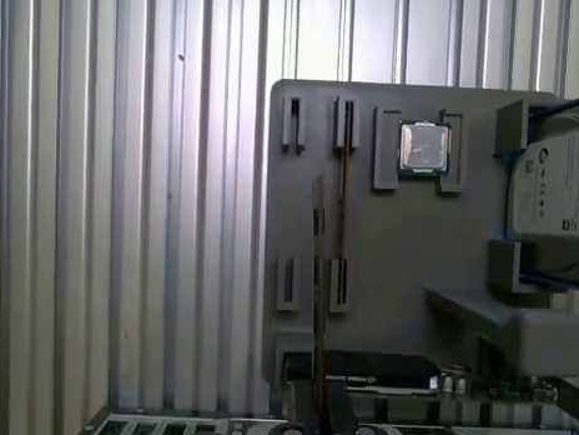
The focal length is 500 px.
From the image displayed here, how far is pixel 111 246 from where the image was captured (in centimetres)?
34.7

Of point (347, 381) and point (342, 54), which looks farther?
point (342, 54)

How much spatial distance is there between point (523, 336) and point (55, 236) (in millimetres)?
301

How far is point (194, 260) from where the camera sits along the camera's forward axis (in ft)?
1.147

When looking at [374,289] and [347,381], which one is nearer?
[347,381]

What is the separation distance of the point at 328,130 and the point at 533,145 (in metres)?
0.133

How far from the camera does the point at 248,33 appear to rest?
0.352 meters

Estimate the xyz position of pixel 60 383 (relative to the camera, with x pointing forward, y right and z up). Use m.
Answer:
(0.346, -0.166, -0.119)

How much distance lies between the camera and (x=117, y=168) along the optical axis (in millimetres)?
347

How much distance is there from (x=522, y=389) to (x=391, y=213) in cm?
13.9

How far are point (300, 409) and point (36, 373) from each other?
0.938 ft

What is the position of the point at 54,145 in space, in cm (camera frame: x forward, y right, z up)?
(34.5, -16.5, 5.0)

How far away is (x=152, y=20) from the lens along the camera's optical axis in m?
0.349

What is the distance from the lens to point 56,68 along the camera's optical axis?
34.5 cm

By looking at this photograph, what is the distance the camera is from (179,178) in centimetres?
34.9

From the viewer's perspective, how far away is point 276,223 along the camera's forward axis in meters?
0.348

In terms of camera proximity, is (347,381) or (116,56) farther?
(116,56)

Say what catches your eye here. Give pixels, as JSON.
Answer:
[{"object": "ram", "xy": [318, 264]}]
